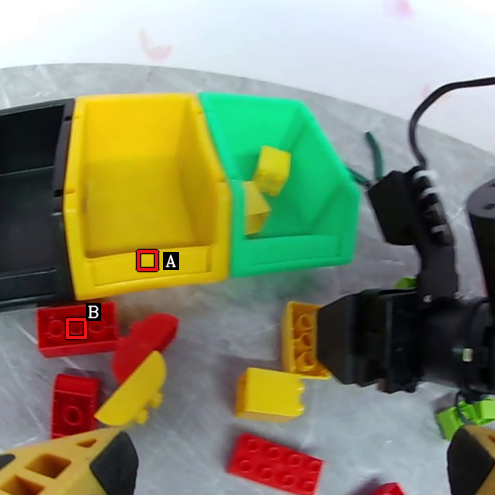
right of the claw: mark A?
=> No.
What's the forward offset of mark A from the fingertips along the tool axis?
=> Mark A: 17 cm.
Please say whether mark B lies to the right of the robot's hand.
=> No.
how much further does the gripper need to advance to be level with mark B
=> Around 13 cm to go.
